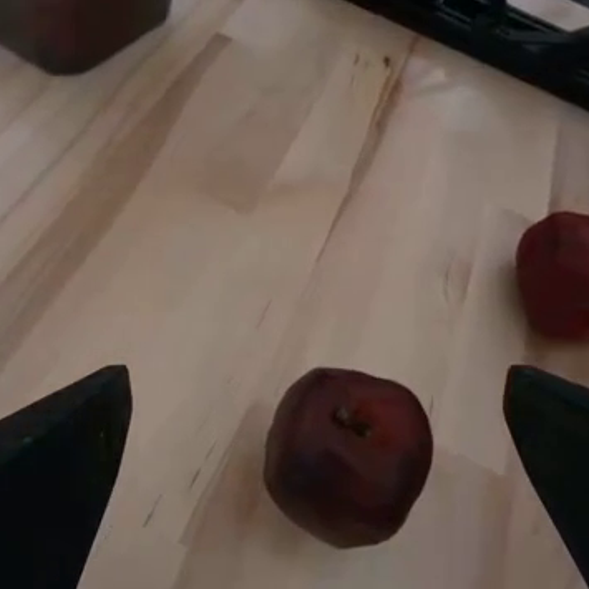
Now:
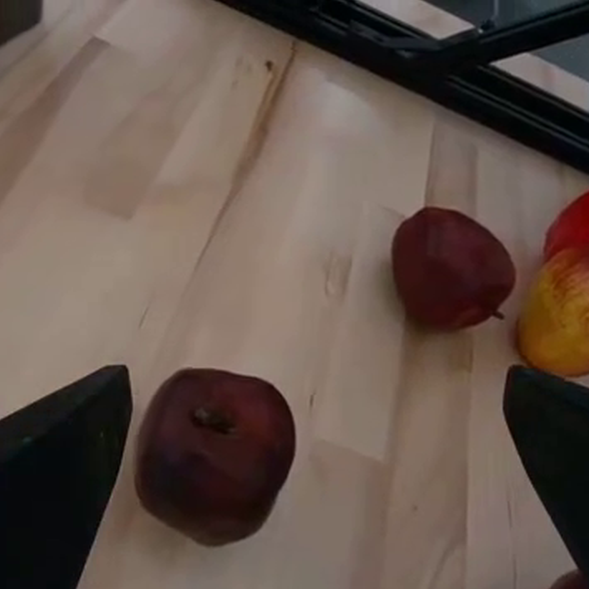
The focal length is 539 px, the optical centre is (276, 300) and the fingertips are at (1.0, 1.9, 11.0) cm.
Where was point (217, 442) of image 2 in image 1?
[356, 443]
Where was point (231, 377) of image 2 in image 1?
[368, 378]
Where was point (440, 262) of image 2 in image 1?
[571, 271]
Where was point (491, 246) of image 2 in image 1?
out of view
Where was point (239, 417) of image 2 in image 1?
[377, 419]
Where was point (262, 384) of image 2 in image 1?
[399, 387]
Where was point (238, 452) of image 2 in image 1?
[376, 454]
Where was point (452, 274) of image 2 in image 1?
[584, 284]
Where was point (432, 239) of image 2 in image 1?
[563, 246]
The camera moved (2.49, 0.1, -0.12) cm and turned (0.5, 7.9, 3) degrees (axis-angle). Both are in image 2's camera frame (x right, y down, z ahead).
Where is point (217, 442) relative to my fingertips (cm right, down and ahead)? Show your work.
Same point in image 1: (356, 443)
Lens distortion: small
With the camera's turn undone = (356, 443) rotated by (-0.5, -7.9, -3) degrees = (289, 444)
Parallax in x = 289 - 217 = 72 px
Pixels from centre = 289 - 276 = 13 px
Depth = (focal length * move right - pixels from centre * move ahead) / parallax = (539 * 2.49 - 13 * (-0.12)) / 72 = (1342.11 - (-1.56)) / 72 = 1343.67 / 72 = 18.7 cm
Right of the camera = (x - centre x) * depth / focal length = (217 - 276) * 18.7 / 539 = -2.0 cm
Down from the camera = (y - centre y) * depth / focal length = (442 - 300) * 18.7 / 539 = 4.9 cm
From the fingertips = (right, down, depth) - fingertips = (-2.0, 4.9, 18.7) - (1.0, 1.9, 11.0) = (-3.0, 3.0, 7.7) cm
Between the fingers? no
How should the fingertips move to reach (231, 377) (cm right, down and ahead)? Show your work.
Same point in image 1: (368, 378)
Lens distortion: small
With the camera's turn undone = (368, 378) rotated by (-0.5, -7.9, -3) degrees = (297, 379)
Parallax in x = 297 - 231 = 66 px
Pixels from centre = 297 - 276 = 21 px
Depth = (focal length * move right - pixels from centre * move ahead) / parallax = (539 * 2.49 - 21 * (-0.12)) / 66 = (1342.11 - (-2.52)) / 66 = 1344.63 / 66 = 20.4 cm
Right of the camera = (x - centre x) * depth / focal length = (231 - 276) * 20.4 / 539 = -1.7 cm
Down from the camera = (y - centre y) * depth / focal length = (377 - 300) * 20.4 / 539 = 2.9 cm
From the fingertips = (right, down, depth) - fingertips = (-1.7, 2.9, 20.4) - (1.0, 1.9, 11.0) = (-2.7, 1.0, 9.4) cm
Between the fingers? no
